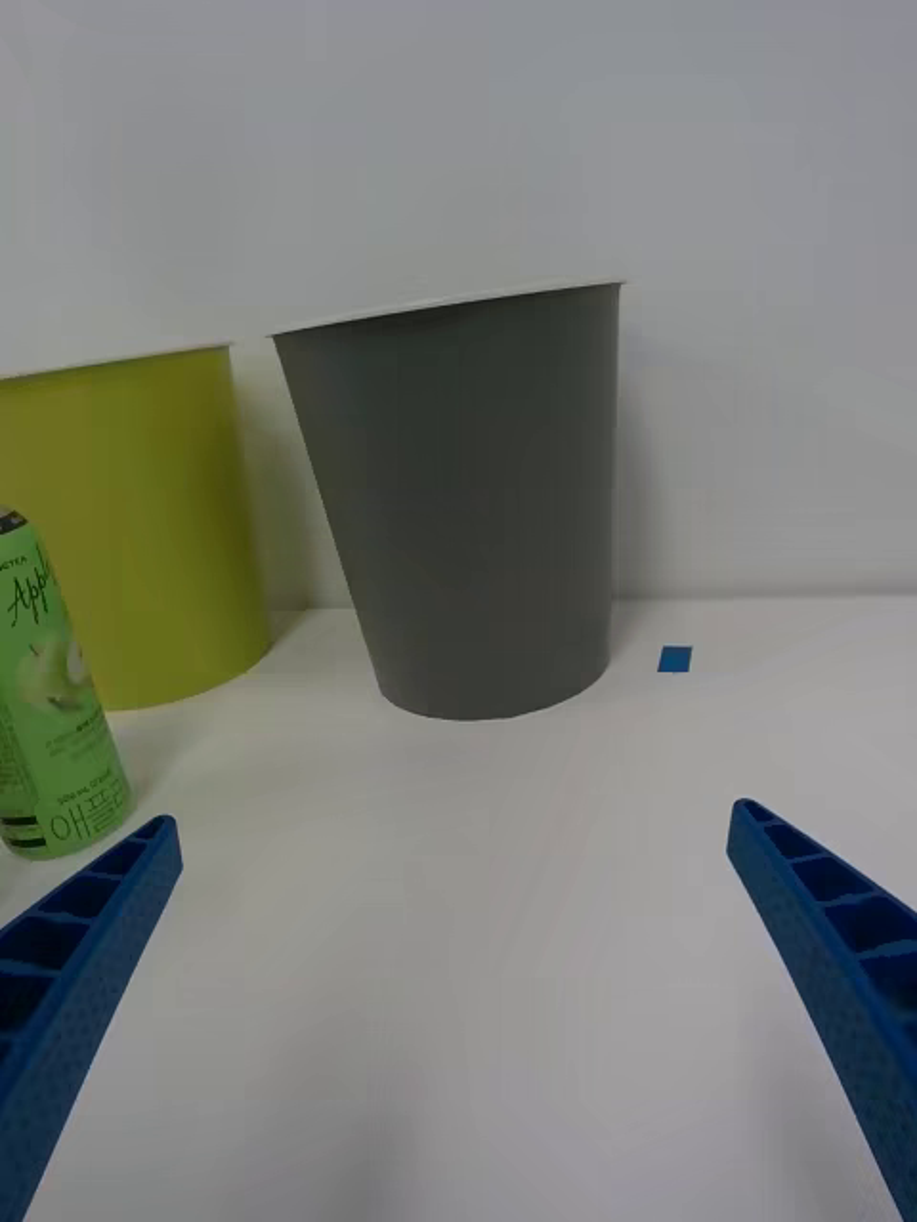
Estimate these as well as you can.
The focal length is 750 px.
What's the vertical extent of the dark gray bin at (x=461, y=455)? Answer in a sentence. In this pose, the height of the dark gray bin at (x=461, y=455) is 22.2 centimeters.
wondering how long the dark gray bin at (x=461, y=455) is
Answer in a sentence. The longest measurement of the dark gray bin at (x=461, y=455) is around 22.6 centimeters.
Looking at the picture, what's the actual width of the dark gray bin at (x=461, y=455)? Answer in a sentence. The real-world width of the dark gray bin at (x=461, y=455) is close to 16.0 centimeters.
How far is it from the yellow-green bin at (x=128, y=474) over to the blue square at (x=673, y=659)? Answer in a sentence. The yellow-green bin at (x=128, y=474) and the blue square at (x=673, y=659) are 36.0 centimeters apart.
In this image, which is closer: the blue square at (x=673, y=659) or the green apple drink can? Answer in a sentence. Depth-wise, of the blue square at (x=673, y=659) and the green apple drink can, the nearer is the green apple drink can.
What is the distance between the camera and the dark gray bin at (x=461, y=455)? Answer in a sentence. From where the picture was taken, the dark gray bin at (x=461, y=455) is about 37.4 centimeters away.
